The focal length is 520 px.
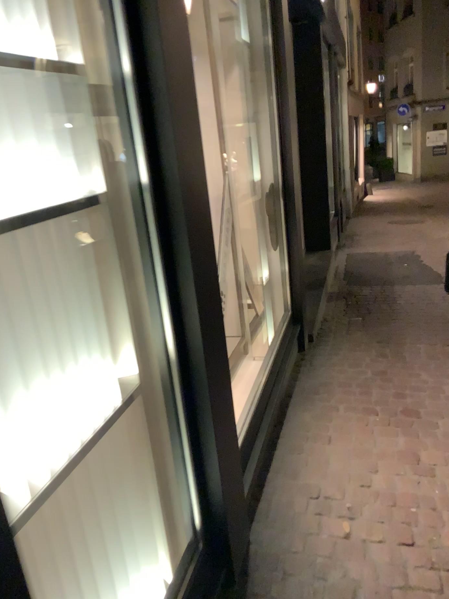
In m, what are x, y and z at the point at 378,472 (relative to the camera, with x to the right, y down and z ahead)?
(0.66, 0.75, 2.23)

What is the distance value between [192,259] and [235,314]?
2.26 metres

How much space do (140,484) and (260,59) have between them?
247 cm

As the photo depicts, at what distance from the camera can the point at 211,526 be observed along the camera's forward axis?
164 cm

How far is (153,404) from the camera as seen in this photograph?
155 centimetres

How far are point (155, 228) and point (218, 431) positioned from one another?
28.2 inches

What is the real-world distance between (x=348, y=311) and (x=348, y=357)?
1.09 metres

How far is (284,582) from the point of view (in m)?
1.69

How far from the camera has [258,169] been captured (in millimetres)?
3417

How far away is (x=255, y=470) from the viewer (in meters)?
2.32

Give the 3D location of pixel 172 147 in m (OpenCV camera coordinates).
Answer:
(-0.13, -0.39, 1.32)

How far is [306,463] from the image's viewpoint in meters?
2.35

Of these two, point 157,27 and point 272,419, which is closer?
point 157,27

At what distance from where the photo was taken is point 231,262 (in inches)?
142

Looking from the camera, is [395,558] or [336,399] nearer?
[395,558]

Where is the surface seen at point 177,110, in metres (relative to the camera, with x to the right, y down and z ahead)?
(-0.12, -0.50, 1.35)

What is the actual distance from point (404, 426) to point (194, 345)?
1560mm

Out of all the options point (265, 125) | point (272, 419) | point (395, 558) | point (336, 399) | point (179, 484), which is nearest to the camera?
point (179, 484)

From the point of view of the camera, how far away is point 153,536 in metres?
2.05

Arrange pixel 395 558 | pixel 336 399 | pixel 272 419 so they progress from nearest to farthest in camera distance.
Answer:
pixel 395 558, pixel 272 419, pixel 336 399

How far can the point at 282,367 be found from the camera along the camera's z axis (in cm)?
302

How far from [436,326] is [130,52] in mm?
3486

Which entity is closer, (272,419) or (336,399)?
(272,419)
